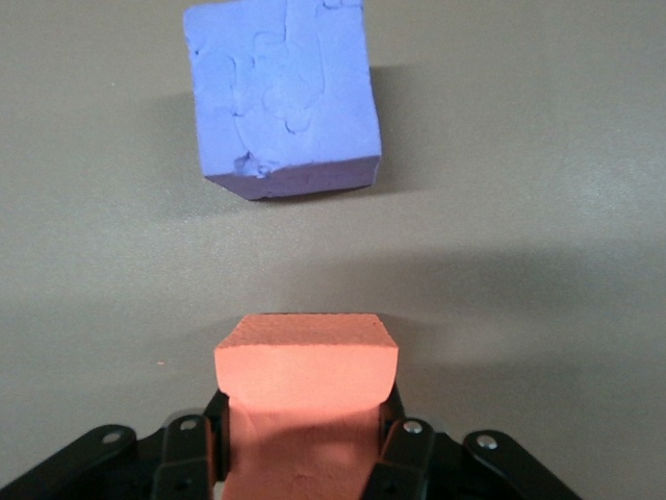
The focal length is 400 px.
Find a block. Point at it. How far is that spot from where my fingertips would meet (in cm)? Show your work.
Where the fingertips would meet: pixel (311, 407), depth ~ 16.4 cm
Block: pixel (287, 125), depth ~ 13.4 cm
Ahead = object depth - fingertip depth = 13.4 - 16.4 = -3.0 cm
Right of the fingertips ~ -0.6 cm
Down from the fingertips ~ -10.5 cm
Straight-line distance = sqrt(ahead**2 + right**2 + down**2) = sqrt((-3.0)**2 + (-0.6)**2 + (-10.5)**2) = 10.9 cm
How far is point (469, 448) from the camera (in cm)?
10.6
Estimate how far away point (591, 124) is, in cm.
18.7
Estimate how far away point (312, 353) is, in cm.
12.5
